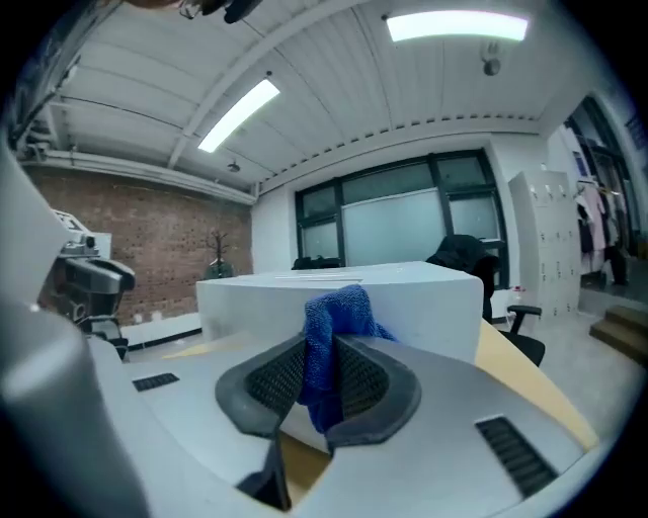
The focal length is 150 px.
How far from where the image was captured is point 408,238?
7.329ft

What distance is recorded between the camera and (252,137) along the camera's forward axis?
1803mm

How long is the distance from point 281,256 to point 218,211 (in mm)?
1603

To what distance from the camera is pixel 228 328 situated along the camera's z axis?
7.06 inches

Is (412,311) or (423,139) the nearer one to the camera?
(412,311)

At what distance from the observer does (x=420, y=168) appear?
2.128 metres

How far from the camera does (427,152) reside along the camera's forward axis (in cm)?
188.0

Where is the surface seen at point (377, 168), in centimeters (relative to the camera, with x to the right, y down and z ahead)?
(98.7, -154.6, 240.9)

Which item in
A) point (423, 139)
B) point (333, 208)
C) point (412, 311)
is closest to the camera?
point (412, 311)

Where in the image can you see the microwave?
(415, 297)

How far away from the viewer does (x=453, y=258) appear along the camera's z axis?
0.712 metres

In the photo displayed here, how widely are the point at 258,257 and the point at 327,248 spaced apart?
5.166 ft

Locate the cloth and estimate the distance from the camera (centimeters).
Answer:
(338, 310), 10.5 centimeters

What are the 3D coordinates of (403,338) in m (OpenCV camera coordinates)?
(0.070, 0.070, 0.113)

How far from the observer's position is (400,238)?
7.528 feet

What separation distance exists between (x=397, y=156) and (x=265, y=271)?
330.3 centimetres

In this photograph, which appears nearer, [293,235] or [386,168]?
[386,168]

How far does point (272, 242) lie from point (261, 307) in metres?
3.117

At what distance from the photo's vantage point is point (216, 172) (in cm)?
240.3
